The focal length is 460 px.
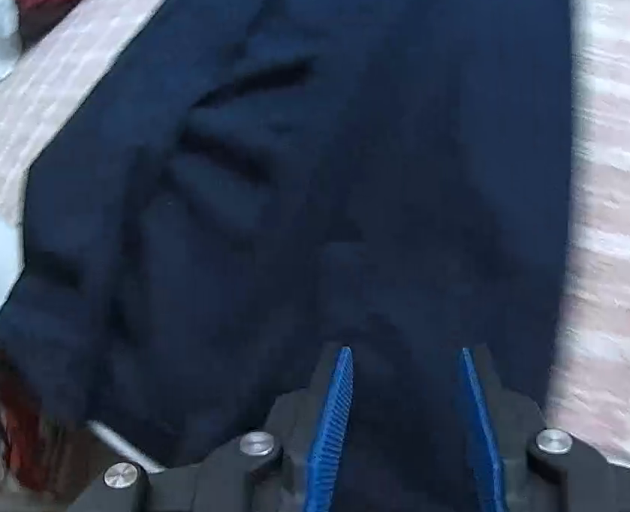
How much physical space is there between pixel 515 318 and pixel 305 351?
0.083m

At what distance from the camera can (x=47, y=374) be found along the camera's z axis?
0.223 meters

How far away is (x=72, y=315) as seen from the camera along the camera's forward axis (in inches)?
9.23

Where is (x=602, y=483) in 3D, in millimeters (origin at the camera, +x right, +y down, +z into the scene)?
(44, 38, 57)

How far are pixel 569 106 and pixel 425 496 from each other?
0.179 m

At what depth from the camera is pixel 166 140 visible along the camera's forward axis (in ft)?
0.847

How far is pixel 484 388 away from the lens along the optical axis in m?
0.093

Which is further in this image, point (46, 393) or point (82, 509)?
point (46, 393)

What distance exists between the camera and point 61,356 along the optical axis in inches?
8.87

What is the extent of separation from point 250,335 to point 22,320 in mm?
161

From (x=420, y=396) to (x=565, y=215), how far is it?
0.303 feet

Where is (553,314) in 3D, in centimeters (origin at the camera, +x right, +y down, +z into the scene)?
(8.8, 2.3, 15.6)

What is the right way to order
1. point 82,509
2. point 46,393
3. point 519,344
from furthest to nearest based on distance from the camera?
point 46,393, point 519,344, point 82,509

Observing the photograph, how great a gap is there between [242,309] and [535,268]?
0.125 metres

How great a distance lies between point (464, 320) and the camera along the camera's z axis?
167 millimetres

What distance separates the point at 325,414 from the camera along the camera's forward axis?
0.092 meters

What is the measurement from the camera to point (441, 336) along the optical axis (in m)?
0.167

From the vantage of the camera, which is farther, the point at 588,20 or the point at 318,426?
the point at 588,20

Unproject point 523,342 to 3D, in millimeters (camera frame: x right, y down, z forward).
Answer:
(76, 33, 156)

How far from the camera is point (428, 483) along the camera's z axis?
15.1 centimetres

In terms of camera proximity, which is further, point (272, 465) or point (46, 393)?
point (46, 393)

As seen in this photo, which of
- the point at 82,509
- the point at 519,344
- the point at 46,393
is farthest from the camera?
the point at 46,393

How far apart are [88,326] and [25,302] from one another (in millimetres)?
64
